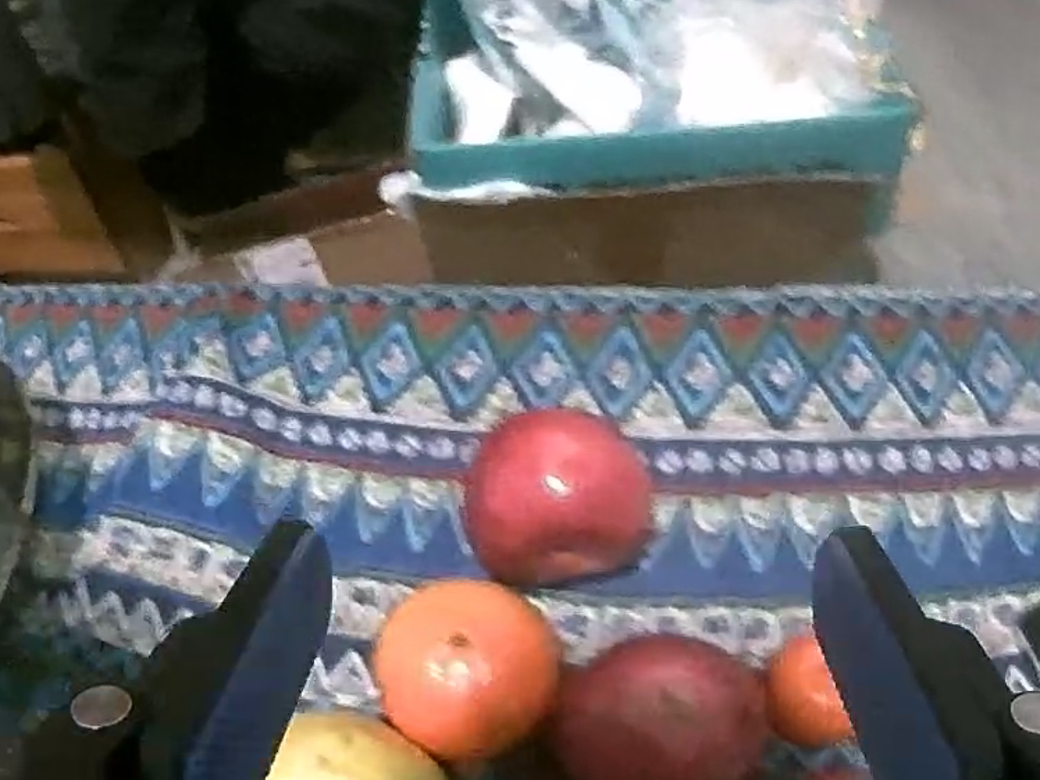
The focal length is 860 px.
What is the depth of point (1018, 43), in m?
1.270
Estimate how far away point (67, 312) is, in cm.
44.2
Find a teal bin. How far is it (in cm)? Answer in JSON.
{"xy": [864, 141], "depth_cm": 55.6}
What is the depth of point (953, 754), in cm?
6.7
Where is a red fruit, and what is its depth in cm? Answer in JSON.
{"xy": [662, 725], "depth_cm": 24.9}
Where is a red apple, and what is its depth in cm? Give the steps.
Pixel: (554, 487)
Edges: (465, 497), (651, 497)
Span in pixels = 651 − 465 = 186 px
Real span ≈ 6.7 cm
Depth = focal length × real span / span in pixels = 860 × 6.7 / 186 = 31.0 cm
